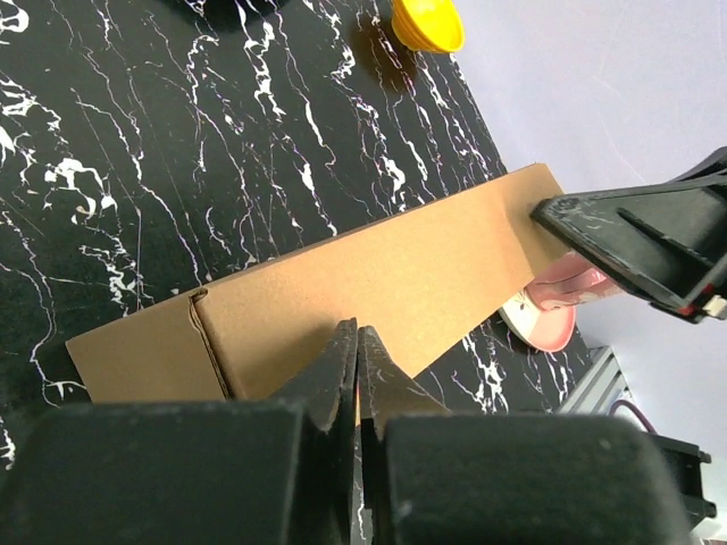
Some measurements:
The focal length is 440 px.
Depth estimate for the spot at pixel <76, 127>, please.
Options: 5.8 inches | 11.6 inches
11.6 inches
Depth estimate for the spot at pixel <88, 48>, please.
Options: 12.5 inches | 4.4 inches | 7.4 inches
12.5 inches
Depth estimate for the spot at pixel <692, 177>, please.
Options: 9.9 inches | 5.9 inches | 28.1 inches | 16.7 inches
9.9 inches
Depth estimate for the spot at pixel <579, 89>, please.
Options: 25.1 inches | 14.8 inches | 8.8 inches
25.1 inches
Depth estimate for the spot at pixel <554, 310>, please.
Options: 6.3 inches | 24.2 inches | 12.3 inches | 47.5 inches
24.2 inches
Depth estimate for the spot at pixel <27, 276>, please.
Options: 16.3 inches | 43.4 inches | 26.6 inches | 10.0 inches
10.0 inches
